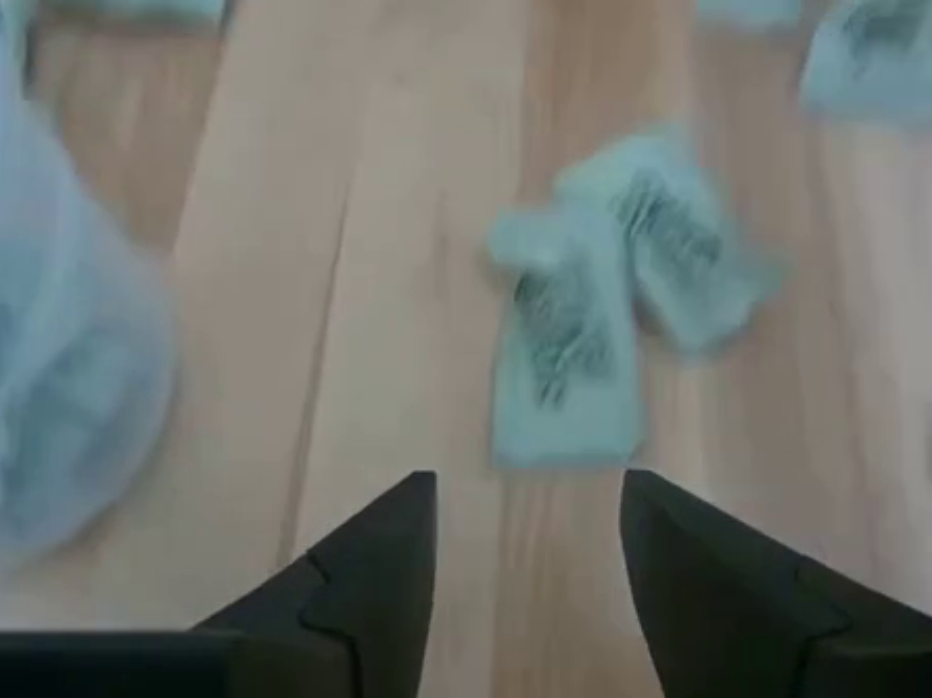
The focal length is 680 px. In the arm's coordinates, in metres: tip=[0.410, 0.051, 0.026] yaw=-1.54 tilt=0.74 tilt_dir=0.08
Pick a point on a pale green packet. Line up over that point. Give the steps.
Pale green packet: pixel (569, 404)
Where the gripper would land: (521, 541)
Gap right in the picture ≈ 0.012 m
Gap up in the picture ≈ 0.032 m
Picture right, in the arm's axes = (cos(yaw), sin(yaw)) = (cos(-1.54), sin(-1.54)) = (0.031, -1.000)
Picture up, in the arm's axes = (-sin(yaw), cos(yaw)) = (1.000, 0.031)
Move = gap right * picture right + gap up * picture up = 0.012 * (0.031, -1.000) + 0.032 * (1.000, 0.031) = (0.032, -0.011) m
Goal = tip + move = (0.410, 0.051) + (0.032, -0.011) = (0.442, 0.040) m
Distance to move = sqrt(0.032^2 + (-0.011)^2) = 0.034 m
Already lined up (within 0.02 m)? 0.034 >= 0.02, so no
